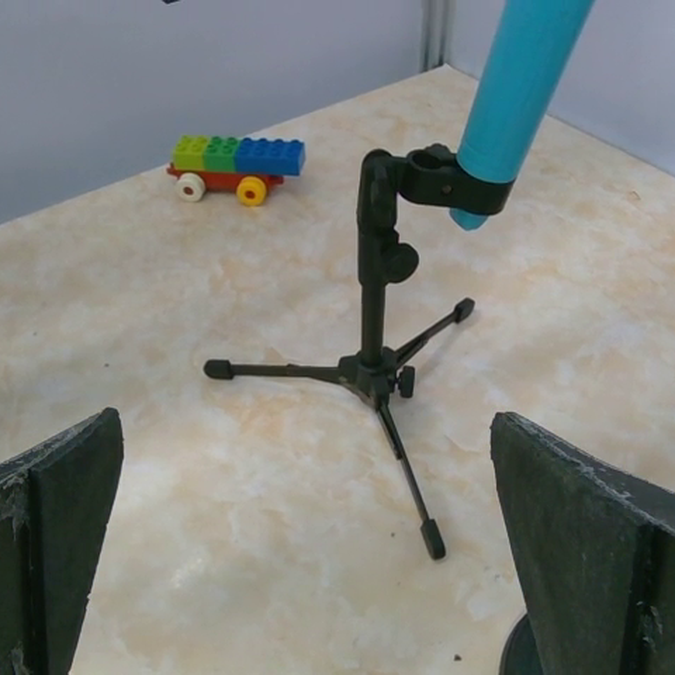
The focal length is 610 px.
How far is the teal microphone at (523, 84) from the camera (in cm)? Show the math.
Physical size ≈ 3.1 cm
Endpoints: (484, 68), (551, 97)
Apparent size = sqrt((551 - 484)^2 + (97 - 68)^2) = 73 px
Depth = focal length * physical size / apparent size = 610 * 3.1 / 73 = 25.9 cm
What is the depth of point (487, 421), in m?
0.42
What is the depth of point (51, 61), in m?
0.59
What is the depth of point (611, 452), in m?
0.40
